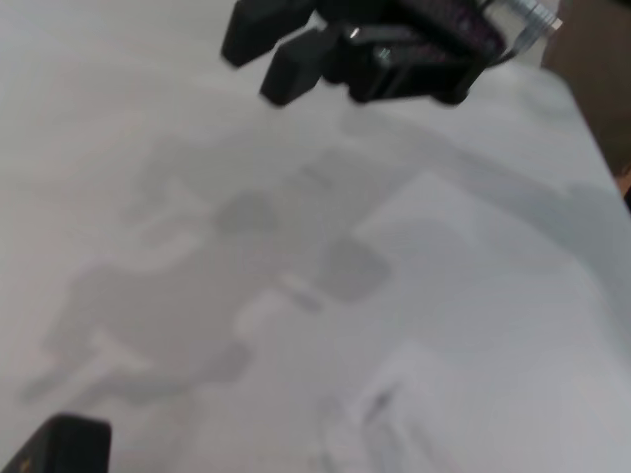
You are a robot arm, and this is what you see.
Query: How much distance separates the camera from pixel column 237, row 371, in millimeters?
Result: Around 272 millimeters
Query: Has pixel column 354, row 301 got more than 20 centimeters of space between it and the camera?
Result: Yes
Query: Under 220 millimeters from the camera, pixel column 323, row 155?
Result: No
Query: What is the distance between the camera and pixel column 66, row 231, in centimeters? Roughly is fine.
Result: Around 31 centimeters
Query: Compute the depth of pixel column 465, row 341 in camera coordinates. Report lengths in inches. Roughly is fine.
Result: Around 13 inches
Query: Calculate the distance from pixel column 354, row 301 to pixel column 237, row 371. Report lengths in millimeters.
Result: Around 80 millimeters
